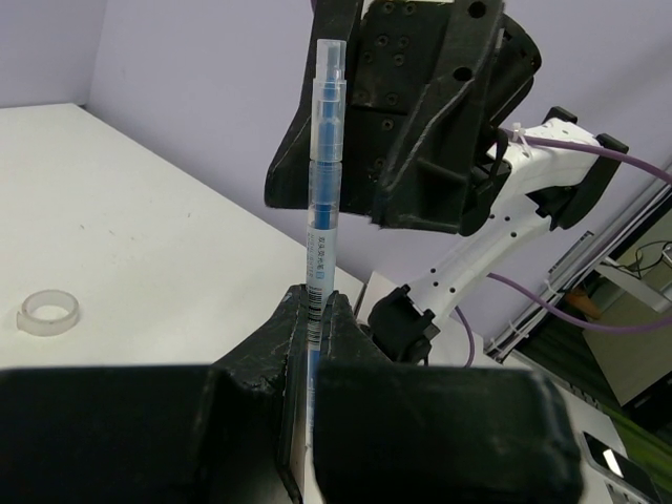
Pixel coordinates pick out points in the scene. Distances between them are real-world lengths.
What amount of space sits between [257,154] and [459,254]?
47.3 centimetres

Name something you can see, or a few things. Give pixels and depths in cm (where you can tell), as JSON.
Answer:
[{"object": "pen", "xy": [323, 179], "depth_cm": 11.9}, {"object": "clear tape ring", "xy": [48, 313]}]

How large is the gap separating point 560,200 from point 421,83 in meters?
0.37

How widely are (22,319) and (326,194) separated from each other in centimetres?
43.6

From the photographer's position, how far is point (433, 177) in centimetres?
17.6

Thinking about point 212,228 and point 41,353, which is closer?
point 41,353

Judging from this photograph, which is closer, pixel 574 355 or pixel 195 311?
pixel 195 311

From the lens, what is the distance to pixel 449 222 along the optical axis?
0.598ft

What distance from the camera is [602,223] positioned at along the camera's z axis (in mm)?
696

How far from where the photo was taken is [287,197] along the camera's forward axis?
0.14 meters

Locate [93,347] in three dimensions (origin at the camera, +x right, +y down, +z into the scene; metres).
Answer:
(-0.259, 0.098, 0.438)

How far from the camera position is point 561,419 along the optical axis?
3.2 centimetres

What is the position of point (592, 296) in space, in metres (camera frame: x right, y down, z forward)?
(2.086, 0.332, 3.318)

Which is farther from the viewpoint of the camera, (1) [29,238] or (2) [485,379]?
(1) [29,238]

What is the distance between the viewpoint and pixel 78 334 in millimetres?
441

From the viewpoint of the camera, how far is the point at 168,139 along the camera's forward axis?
850mm

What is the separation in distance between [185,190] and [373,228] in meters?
0.37

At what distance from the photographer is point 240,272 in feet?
2.17
